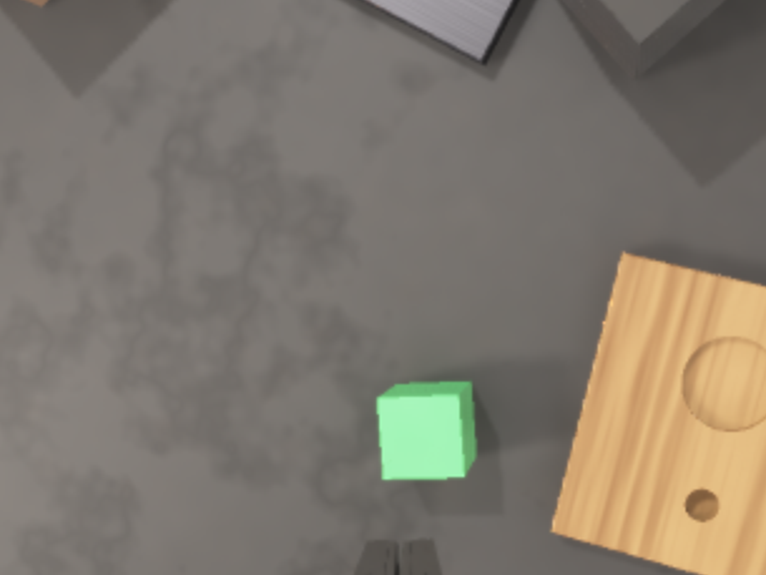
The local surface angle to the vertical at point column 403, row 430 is 90°.
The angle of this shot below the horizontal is 75°.
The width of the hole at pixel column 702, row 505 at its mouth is 1.0 centimetres.
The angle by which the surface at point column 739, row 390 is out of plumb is 90°.
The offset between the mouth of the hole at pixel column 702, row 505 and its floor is 0.7 centimetres.
